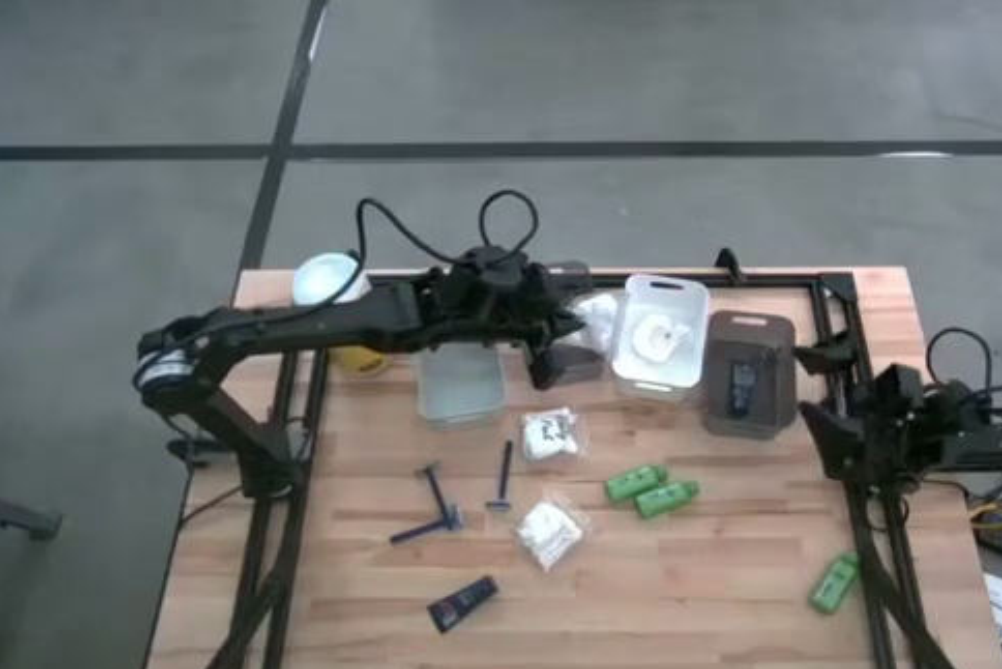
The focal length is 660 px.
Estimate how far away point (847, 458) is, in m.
0.75
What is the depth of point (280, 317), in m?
0.69
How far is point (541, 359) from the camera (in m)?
0.81
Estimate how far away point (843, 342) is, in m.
0.81
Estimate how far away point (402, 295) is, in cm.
74.5
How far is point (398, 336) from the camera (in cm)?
73.3
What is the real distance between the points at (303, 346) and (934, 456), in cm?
75.9
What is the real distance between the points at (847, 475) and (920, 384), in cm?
13.1
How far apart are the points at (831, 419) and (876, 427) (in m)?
0.09
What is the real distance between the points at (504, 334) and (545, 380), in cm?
7.6
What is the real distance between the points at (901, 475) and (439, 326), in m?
0.65
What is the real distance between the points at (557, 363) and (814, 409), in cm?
29.8
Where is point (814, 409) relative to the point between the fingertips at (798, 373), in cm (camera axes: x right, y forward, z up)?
1.0, -2.3, -3.9
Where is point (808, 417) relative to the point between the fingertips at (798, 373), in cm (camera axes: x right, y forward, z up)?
0.8, -1.1, -4.9
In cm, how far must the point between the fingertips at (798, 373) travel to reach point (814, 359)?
5.4
